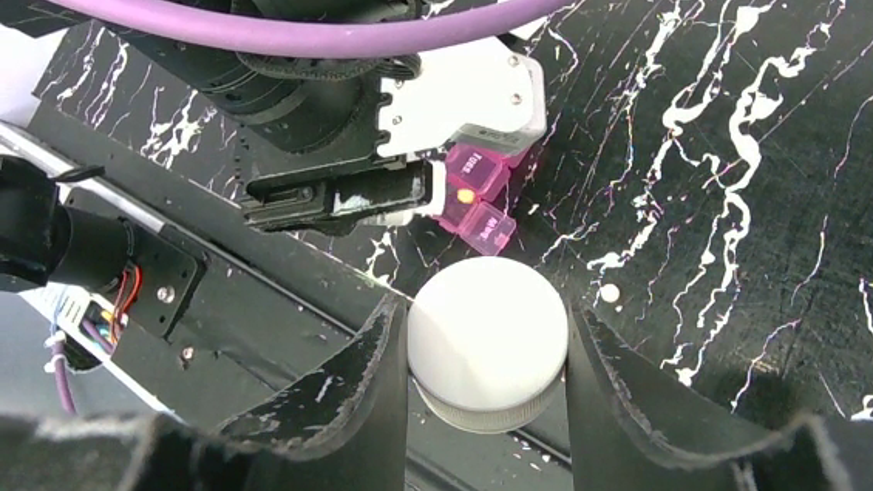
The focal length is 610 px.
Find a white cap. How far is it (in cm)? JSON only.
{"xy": [485, 320], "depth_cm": 13.5}
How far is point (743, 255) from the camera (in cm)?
34.5
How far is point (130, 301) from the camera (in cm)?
50.6
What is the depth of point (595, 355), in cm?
10.9
